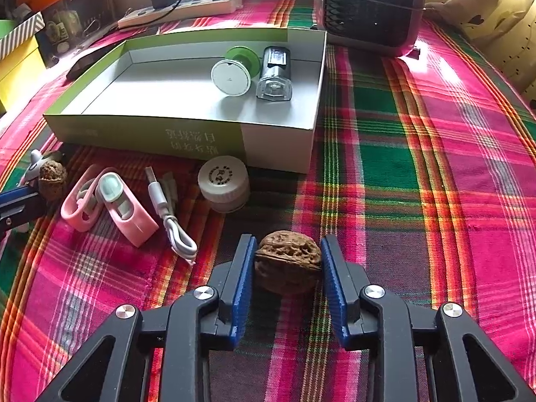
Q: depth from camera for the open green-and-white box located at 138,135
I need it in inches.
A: 6.2 in
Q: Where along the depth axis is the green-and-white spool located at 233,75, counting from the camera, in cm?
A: 19.3 cm
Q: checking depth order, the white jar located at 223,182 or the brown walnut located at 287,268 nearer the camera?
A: the brown walnut
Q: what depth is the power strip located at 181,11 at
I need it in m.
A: 0.380 m
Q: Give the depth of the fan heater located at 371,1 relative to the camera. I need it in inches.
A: 8.4 in
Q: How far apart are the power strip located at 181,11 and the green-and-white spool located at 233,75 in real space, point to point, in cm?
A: 32.3 cm
